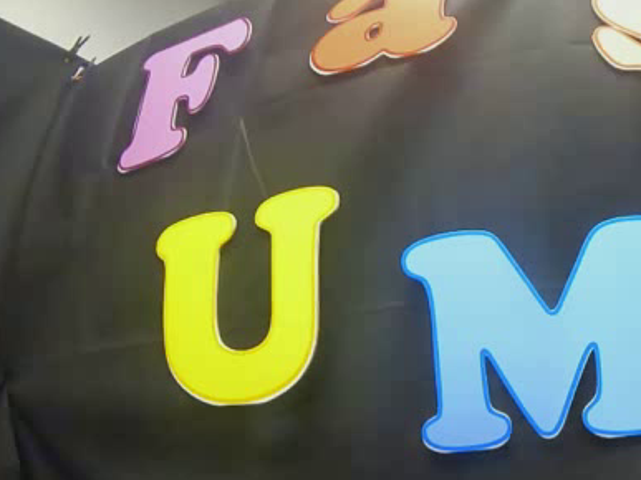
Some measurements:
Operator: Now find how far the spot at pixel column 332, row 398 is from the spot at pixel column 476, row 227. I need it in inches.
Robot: 11.9
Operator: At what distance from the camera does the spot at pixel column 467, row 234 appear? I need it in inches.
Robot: 25.3
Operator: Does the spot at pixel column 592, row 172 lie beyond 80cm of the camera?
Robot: Nope.
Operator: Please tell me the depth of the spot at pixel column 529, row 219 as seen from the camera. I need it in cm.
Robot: 61.5
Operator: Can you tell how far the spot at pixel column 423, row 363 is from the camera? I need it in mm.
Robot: 621
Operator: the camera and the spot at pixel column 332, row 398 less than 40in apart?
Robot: Yep.
